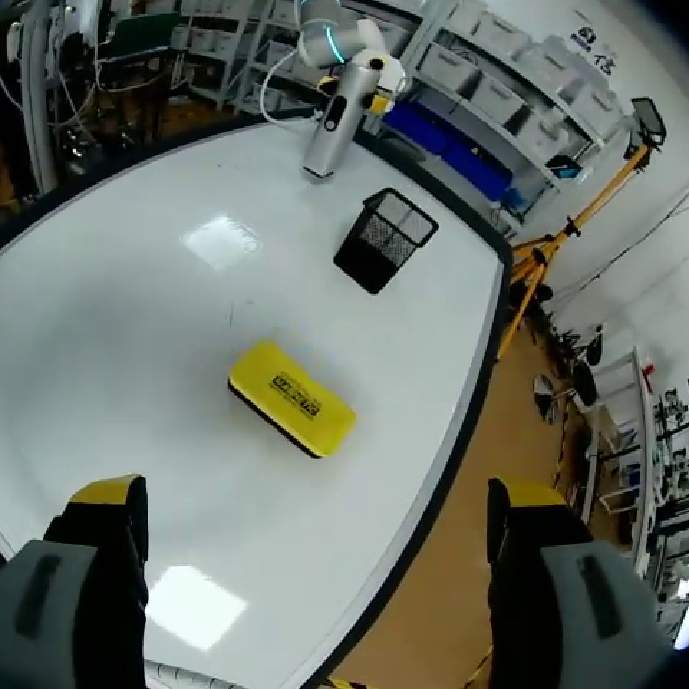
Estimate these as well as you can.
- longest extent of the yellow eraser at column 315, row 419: 108 mm
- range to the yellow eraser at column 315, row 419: 243 mm
